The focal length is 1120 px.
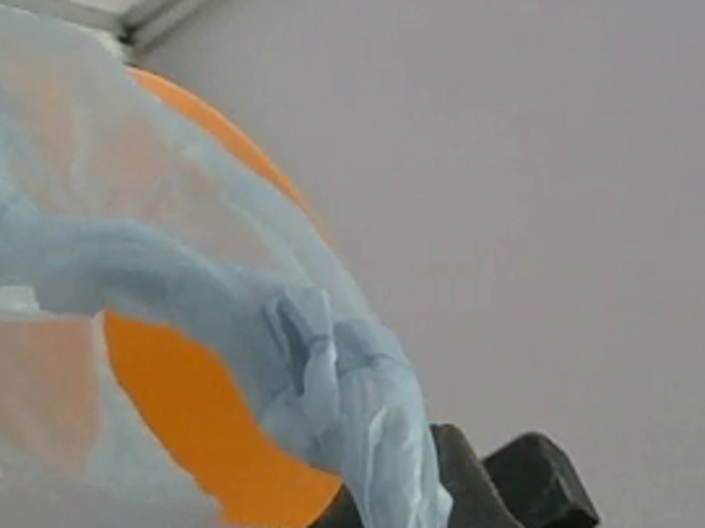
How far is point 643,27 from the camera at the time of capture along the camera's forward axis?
0.832m

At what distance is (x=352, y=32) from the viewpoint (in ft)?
3.127

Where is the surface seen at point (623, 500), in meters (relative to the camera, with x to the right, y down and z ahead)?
(0.209, 0.182, 0.841)

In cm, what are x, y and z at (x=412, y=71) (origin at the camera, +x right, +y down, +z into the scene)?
(5.2, -15.8, 92.6)

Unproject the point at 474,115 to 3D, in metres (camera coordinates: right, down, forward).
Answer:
(0.100, -0.119, 0.900)

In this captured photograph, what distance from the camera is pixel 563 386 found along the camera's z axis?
865 mm

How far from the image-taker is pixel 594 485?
0.850 metres

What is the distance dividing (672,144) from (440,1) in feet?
0.745

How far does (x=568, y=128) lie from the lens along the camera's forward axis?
862 mm

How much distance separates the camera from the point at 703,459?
812 mm

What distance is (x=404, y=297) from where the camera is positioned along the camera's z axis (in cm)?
93.0

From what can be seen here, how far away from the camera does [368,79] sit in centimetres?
94.6

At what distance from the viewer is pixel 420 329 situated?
92.3cm
